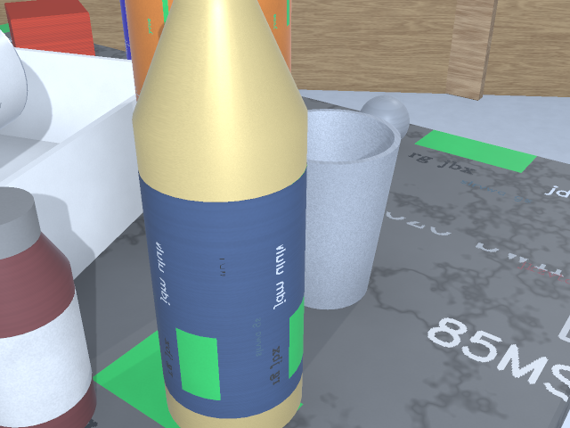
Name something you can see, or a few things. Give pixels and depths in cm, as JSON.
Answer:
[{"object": "cup", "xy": [345, 202], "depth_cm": 29.8}]

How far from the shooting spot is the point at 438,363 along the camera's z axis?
0.30 m

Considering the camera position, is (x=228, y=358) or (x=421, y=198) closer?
(x=228, y=358)

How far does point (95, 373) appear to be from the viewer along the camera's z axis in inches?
11.75

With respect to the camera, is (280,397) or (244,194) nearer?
(244,194)

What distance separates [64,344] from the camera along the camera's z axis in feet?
0.81

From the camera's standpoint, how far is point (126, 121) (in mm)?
388

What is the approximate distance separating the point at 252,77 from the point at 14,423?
0.533 feet

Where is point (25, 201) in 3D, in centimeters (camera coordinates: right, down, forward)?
(-9.3, -0.5, 23.3)

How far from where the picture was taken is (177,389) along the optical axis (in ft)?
0.85

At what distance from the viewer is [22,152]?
49.7 centimetres

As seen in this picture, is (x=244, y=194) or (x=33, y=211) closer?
(x=244, y=194)

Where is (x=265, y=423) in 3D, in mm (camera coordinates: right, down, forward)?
(-8, 84, 263)

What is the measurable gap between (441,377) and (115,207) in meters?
0.21

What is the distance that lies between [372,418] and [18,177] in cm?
19.3

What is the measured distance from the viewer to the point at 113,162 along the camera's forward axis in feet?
1.25

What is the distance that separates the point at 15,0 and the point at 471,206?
2832mm

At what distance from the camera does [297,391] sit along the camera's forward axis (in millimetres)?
273
